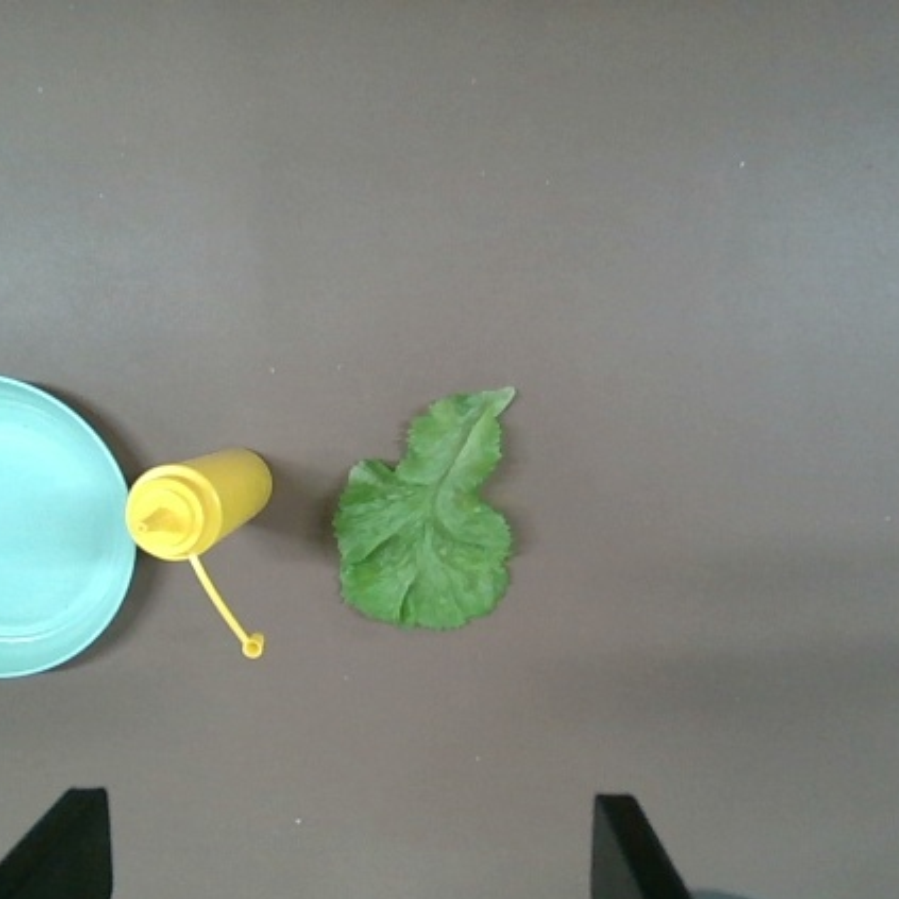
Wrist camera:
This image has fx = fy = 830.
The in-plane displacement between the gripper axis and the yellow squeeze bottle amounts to 9.3 centimeters to the left and 3.7 centimeters up.
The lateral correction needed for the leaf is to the right.
